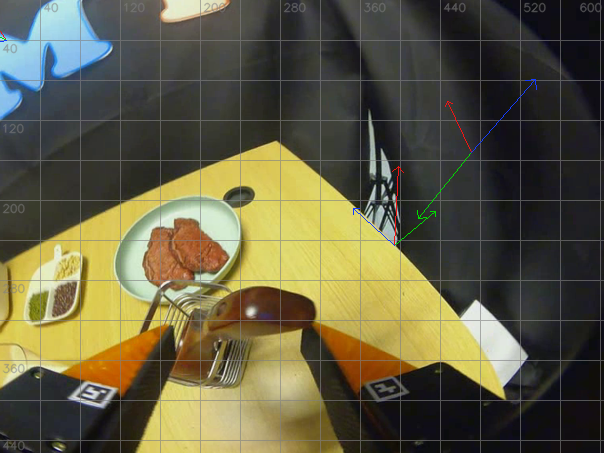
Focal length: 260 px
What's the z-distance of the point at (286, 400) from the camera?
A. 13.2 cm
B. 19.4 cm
B
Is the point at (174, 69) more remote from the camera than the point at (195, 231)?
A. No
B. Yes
B
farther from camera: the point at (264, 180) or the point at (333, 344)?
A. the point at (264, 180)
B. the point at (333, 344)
A
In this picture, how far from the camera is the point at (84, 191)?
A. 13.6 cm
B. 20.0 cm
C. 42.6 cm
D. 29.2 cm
C
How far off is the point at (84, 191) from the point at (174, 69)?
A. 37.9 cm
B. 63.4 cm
A
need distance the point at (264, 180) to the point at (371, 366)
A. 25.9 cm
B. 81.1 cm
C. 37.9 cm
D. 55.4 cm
C
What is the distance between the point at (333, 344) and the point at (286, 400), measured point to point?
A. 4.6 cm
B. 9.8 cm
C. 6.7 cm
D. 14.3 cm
D
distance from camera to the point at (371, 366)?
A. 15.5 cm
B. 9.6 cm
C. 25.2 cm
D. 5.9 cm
B
